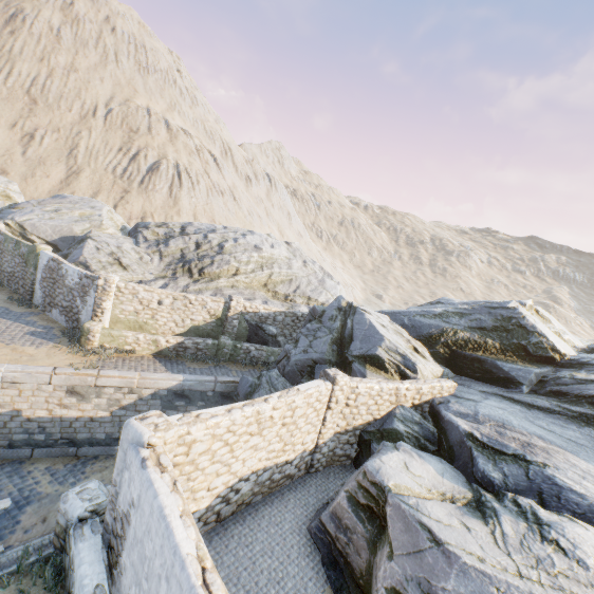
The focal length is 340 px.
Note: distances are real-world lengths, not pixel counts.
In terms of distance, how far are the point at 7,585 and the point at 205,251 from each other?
20466 mm

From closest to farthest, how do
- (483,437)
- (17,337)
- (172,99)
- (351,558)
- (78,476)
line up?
(351,558), (483,437), (78,476), (17,337), (172,99)

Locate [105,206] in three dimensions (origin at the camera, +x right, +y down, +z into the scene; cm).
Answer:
(-1566, -740, 2725)

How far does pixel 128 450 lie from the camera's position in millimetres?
5580

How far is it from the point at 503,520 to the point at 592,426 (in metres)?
7.41

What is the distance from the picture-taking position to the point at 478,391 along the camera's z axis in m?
14.2

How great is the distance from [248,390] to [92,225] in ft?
59.2

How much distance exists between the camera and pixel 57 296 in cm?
1673

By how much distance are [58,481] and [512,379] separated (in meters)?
17.8

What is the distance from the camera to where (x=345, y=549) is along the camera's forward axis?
751cm

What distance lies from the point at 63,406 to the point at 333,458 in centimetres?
1010

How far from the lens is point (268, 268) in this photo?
25.1 metres

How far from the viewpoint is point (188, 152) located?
5939cm

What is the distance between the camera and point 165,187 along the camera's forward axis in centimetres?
4961

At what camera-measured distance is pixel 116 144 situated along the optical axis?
51645mm

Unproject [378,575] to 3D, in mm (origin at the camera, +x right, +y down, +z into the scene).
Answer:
(1331, 4544, 5609)

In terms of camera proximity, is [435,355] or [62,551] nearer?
[62,551]

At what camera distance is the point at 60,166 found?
4428 centimetres

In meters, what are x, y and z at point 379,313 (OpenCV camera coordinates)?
(4.23, 0.82, 17.38)

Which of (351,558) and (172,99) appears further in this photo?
(172,99)

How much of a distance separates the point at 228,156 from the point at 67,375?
2918 inches

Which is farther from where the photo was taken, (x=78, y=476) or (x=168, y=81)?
(x=168, y=81)

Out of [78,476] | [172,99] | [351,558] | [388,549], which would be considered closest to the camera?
[388,549]
